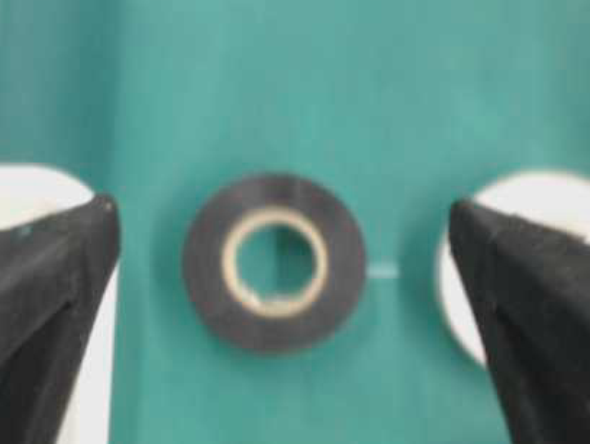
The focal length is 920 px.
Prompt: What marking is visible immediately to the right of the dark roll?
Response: A short, pale, horizontal line is visible there.

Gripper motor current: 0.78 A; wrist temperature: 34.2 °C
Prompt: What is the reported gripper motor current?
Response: 0.78 A

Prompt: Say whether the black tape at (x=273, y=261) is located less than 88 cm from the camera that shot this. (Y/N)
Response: Y

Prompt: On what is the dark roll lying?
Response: The dark roll is lying on a green surface.

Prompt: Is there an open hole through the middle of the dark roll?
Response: Yes, there is.

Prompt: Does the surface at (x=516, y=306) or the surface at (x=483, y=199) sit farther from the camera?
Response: surface at (x=483, y=199)

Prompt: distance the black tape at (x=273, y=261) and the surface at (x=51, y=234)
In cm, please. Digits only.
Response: 23.5

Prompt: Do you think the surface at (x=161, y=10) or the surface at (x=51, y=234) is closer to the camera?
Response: surface at (x=51, y=234)

